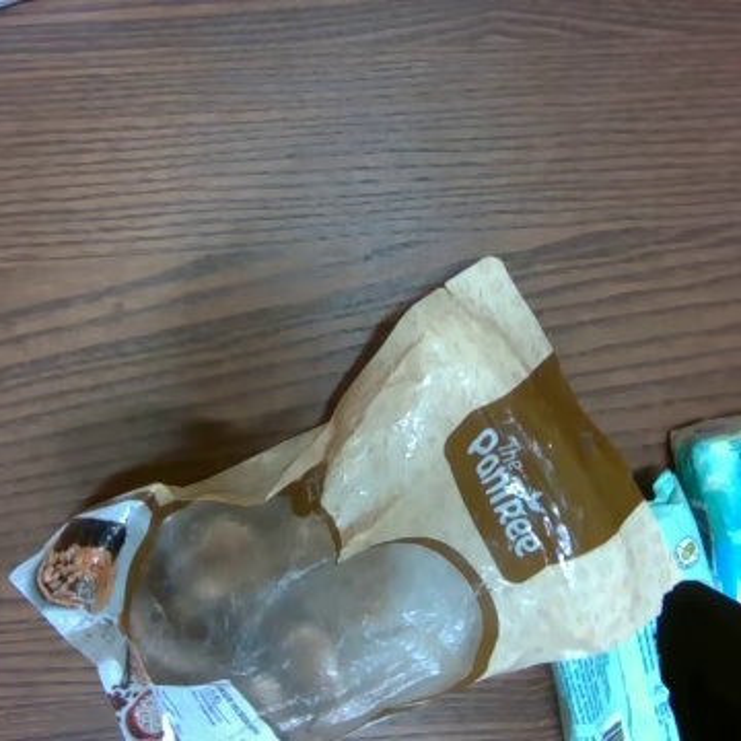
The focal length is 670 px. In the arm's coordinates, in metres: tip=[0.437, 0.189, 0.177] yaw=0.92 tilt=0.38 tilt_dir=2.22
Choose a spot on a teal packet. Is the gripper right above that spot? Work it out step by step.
Teal packet: at (614, 696)
Where the gripper would land: (295, 422)
Gap right in the picture ≈ 0.129 m
Gap up in the picture ≈ -0.109 m
Picture right, in the arm's axes = (cos(yaw), sin(yaw)) = (cos(0.92), sin(0.92)) = (0.606, 0.796)
Picture up, in the arm's axes = (-sin(yaw), cos(yaw)) = (-0.796, 0.606)
Move = gap right × picture right + gap up × picture up = 0.129 × (0.606, 0.796) + (-0.109) × (-0.796, 0.606) = (0.165, 0.037) m
Goal = tip + move = (0.437, 0.189) + (0.165, 0.037) = (0.602, 0.226) m
Length of the move = √(0.165² + 0.037²) = 0.169 m
Lined up (within 0.02 m)? 0.169 ≥ 0.02, so no
